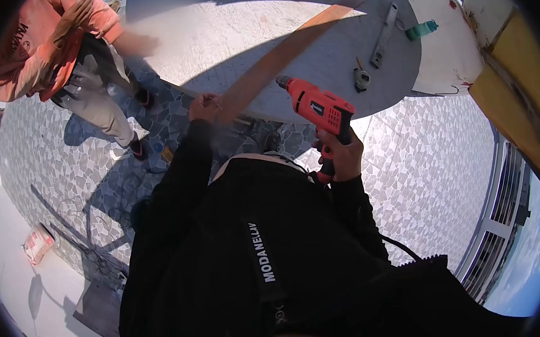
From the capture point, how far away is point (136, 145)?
117.5 cm

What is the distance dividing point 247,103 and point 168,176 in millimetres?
339

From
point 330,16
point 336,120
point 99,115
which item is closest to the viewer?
point 336,120

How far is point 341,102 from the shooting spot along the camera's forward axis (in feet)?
1.137

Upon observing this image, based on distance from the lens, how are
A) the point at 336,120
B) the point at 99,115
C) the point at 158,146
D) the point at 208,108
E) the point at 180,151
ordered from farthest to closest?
the point at 158,146 → the point at 99,115 → the point at 208,108 → the point at 180,151 → the point at 336,120

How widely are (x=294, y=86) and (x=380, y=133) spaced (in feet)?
4.845

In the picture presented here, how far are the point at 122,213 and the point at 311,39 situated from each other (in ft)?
5.486

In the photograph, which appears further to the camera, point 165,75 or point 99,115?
point 99,115

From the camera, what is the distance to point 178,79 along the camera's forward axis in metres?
0.541

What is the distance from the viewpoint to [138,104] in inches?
44.42

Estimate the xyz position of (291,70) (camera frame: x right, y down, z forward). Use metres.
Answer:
(0.074, -0.335, 0.608)

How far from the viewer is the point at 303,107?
38.4 cm

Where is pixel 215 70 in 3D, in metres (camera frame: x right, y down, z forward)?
(-0.177, -0.326, 0.570)

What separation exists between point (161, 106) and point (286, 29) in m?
1.019

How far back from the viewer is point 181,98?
3.973 ft

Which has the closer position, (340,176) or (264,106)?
(340,176)

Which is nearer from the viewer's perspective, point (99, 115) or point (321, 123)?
point (321, 123)

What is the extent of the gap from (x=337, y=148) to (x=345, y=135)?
0.037m

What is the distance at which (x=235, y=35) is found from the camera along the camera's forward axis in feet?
1.826

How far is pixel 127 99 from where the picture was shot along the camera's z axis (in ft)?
3.638

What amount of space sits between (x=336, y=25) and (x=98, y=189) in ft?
6.372

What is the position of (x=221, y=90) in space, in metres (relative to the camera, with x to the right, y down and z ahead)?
(-0.156, -0.252, 0.585)

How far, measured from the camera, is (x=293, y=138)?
1.386m
